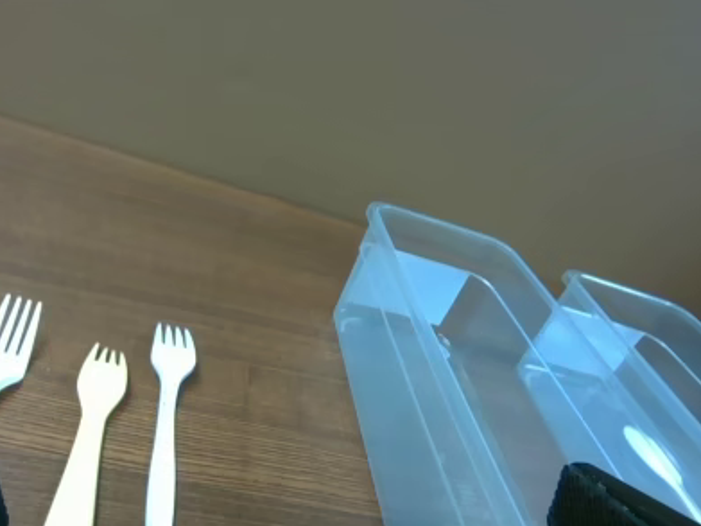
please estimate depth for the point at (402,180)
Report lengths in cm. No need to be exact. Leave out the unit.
65
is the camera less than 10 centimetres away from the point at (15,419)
nope
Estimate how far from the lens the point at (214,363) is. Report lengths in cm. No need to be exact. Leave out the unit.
37
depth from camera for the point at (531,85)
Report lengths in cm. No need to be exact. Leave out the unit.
61
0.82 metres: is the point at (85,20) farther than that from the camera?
nope
